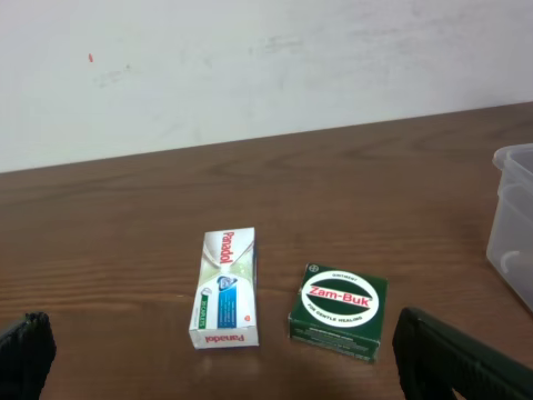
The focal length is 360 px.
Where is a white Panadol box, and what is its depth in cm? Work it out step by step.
Position in the image: (223, 321)
Edges: (196, 289), (255, 287)
Size in pixels = √((255 - 196)² + (289 - 287)²) = 59 px
Actual size ≈ 4.8 cm
Depth = focal length · actual size / size in pixels = 360 · 4.8 / 59 = 29.3 cm
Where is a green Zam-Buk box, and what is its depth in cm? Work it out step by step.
Position in the image: (337, 315)
Edges: (296, 302), (382, 321)
Size in pixels = √((382 - 296)² + (321 - 302)²) = 88 px
Actual size ≈ 6.0 cm
Depth = focal length · actual size / size in pixels = 360 · 6.0 / 88 = 24.5 cm
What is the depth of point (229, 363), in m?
0.267
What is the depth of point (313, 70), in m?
0.551
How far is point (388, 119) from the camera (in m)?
0.588
